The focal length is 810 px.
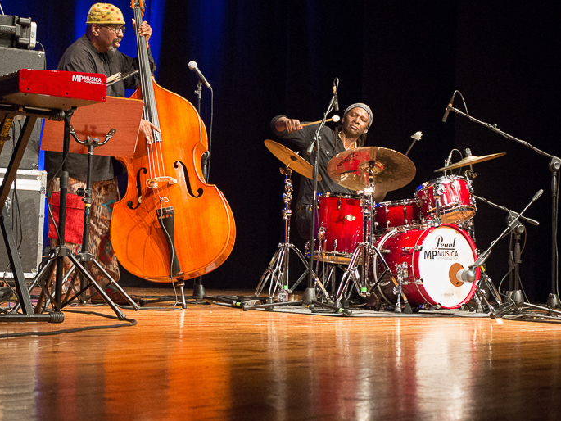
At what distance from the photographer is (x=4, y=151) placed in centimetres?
406

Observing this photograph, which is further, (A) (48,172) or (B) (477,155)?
(B) (477,155)

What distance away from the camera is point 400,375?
181cm

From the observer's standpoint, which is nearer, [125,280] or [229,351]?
[229,351]

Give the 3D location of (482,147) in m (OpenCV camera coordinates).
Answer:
(1.58, -0.49, 6.29)

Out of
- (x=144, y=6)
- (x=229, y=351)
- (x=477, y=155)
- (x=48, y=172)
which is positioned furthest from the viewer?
(x=477, y=155)

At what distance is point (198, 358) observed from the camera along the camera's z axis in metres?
2.05

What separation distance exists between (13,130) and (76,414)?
2.82m

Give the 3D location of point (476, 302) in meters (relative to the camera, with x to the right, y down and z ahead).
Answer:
(1.20, 0.57, 5.00)

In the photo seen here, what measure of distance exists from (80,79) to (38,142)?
1907 millimetres

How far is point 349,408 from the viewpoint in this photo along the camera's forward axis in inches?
53.6

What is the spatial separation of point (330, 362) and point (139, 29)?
288 cm

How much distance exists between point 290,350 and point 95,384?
83 cm

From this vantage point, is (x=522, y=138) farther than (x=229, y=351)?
Yes

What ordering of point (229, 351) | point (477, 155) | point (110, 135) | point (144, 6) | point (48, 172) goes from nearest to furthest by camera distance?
point (229, 351), point (110, 135), point (48, 172), point (144, 6), point (477, 155)

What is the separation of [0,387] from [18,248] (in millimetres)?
2819

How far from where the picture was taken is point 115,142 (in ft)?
11.7

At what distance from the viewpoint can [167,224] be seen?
4.25 meters

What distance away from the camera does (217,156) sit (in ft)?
20.0

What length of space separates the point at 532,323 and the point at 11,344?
2585 millimetres

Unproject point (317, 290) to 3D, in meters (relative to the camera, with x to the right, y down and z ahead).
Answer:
(0.24, 0.52, 5.35)

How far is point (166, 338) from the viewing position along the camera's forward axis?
2576 millimetres

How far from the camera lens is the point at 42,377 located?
164 cm
